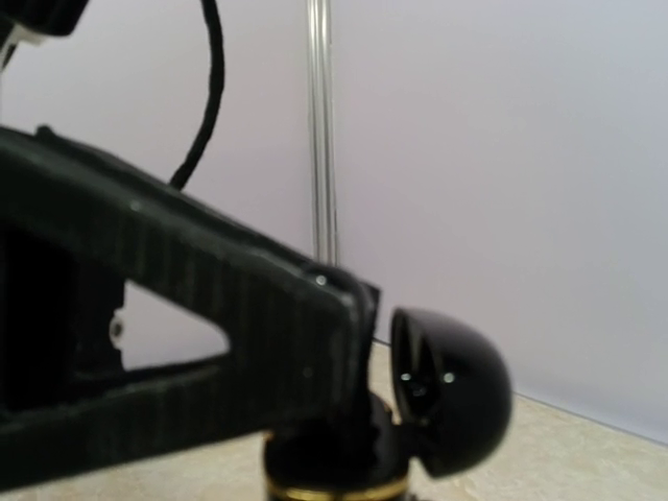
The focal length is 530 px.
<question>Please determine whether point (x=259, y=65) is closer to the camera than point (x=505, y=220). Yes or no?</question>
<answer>no</answer>
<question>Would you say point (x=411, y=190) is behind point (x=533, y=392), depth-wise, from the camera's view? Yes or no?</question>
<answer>yes</answer>
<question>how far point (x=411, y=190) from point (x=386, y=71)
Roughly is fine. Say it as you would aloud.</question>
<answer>nineteen centimetres</answer>
